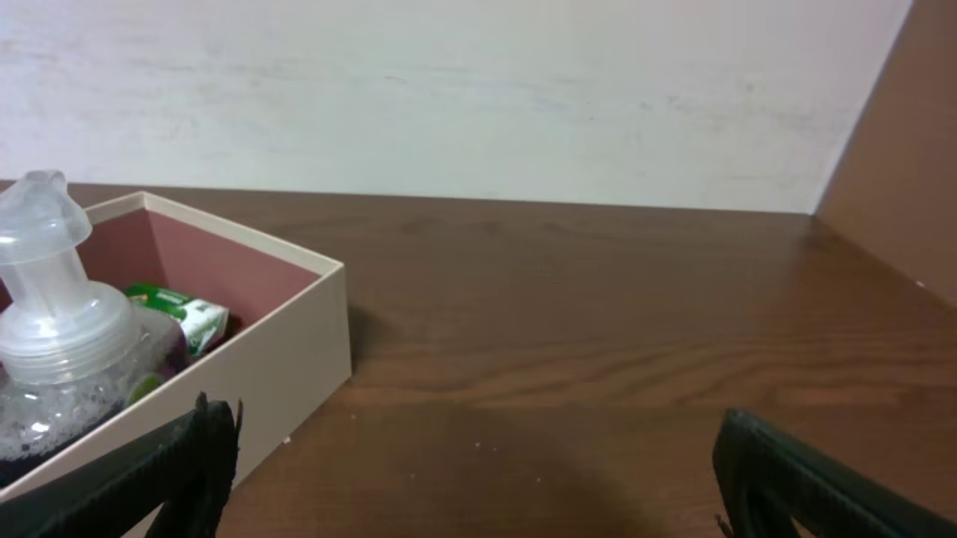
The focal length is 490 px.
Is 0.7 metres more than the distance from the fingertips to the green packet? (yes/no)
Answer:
yes
